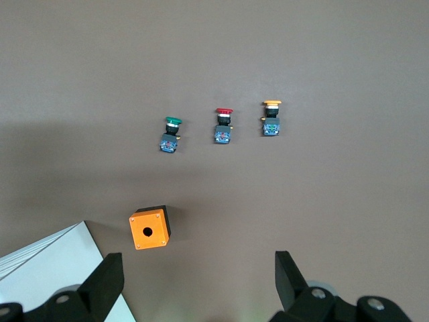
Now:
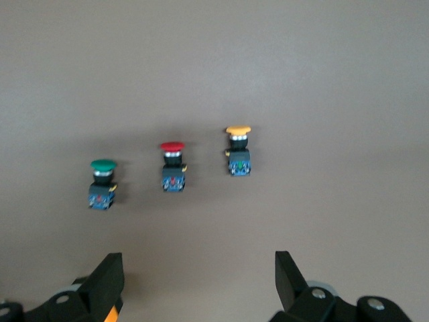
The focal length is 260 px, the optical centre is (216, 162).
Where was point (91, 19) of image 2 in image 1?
[179, 20]
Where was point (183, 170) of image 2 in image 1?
[231, 128]
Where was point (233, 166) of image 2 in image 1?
[267, 127]
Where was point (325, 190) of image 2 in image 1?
[332, 154]
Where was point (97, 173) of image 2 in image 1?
[169, 124]
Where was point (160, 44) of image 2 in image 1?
[223, 40]
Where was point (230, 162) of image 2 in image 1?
[264, 125]
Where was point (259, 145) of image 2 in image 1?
[286, 116]
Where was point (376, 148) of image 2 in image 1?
[371, 125]
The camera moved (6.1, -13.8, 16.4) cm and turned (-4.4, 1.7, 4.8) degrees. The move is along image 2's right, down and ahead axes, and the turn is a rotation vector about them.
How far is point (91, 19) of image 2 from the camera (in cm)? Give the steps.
In image 1: (179, 20)
Lens distortion: small
Without the rotation = (179, 20) rotated by (4.4, -1.7, -4.8) degrees = (156, -4)
Disparity in x = 156 - 91 = 65 px
Pixels from centre = 156 - 216 = -60 px
Depth = (focal length · move right - pixels from centre · move ahead) / disparity = (260 · 6.1 - (-60) · 16.4) / 65 = (1586 - (-984)) / 65 = 2570 / 65 = 39.5 cm
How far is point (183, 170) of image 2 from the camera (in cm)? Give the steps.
In image 1: (231, 128)
Lens distortion: small
Without the rotation = (231, 128) rotated by (4.4, -1.7, -4.8) degrees = (220, 107)
Disparity in y = 107 - 170 = -63 px
Pixels from centre = 107 - 162 = -55 px
Depth = (focal length · move down - pixels from centre · move ahead) / disparity = (260 · (-13.8) - (-55) · 16.4) / (-63) = (-3588 - (-902)) / (-63) = -2686 / (-63) = 42.6 cm
